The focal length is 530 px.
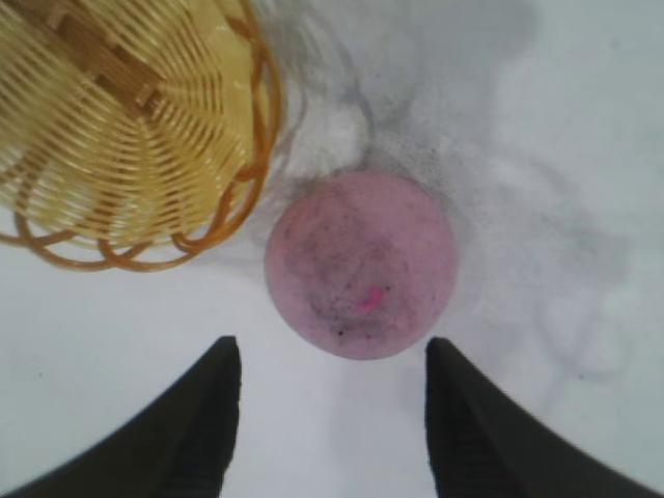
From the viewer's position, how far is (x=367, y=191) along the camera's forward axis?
0.161 meters

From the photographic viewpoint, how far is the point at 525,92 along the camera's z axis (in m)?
0.175

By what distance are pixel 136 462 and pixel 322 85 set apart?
0.139 metres

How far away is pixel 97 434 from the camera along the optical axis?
236 mm

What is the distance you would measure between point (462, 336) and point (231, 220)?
0.099 meters

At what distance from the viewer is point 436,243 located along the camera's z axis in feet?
0.526

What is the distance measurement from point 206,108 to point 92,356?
120 mm

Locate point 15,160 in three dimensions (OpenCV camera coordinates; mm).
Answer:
(-108, -26, 182)

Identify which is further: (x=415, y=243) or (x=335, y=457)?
(x=335, y=457)

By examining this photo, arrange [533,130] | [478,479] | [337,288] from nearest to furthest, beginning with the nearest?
[478,479]
[337,288]
[533,130]

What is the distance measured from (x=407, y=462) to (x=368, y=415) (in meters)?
0.027

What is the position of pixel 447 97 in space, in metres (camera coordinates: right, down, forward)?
(0.037, -0.047, 0.178)

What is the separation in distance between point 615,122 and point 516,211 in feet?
0.135

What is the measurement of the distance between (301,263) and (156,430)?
8.0cm

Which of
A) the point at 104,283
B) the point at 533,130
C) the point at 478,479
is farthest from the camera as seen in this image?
the point at 104,283

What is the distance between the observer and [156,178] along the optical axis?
0.606 feet

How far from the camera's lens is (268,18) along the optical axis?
0.585 feet

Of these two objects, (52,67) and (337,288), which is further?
(52,67)

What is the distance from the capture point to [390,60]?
177 mm

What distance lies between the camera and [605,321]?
19.5cm

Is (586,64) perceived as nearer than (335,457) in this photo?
Yes

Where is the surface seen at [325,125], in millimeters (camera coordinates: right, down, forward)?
(-4, -40, 186)

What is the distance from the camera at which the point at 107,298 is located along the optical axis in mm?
216
